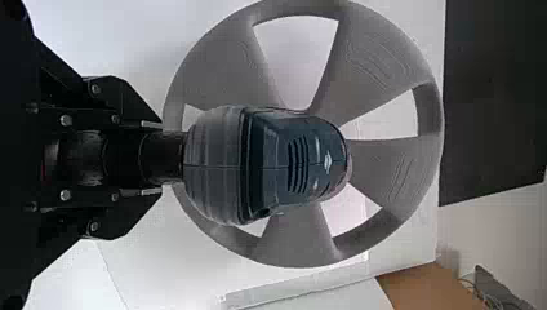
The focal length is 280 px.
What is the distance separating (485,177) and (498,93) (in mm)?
376

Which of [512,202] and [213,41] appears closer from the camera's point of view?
[213,41]

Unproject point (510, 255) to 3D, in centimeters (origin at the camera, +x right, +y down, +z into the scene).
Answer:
(125.6, 51.9, 146.1)

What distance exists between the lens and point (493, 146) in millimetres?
1198

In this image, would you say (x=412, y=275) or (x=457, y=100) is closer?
(x=457, y=100)

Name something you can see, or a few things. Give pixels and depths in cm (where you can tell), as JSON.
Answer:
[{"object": "drill", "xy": [293, 160]}, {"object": "wheel", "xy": [379, 58], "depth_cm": 24.6}]

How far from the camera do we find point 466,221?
133.6 centimetres

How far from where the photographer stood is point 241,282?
17.34 inches

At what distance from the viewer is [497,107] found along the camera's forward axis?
113.7cm

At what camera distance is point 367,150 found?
11.19 inches

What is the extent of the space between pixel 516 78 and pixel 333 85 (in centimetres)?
128.0

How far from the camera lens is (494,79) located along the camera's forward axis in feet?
3.584

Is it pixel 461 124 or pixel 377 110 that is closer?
pixel 377 110

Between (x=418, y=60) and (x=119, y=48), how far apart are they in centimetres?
32.3

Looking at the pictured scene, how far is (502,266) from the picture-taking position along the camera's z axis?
148.1 cm

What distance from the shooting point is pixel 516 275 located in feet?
4.984

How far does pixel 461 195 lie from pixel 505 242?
0.464 m

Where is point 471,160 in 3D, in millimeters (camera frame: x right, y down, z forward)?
(863, 17, 1199)
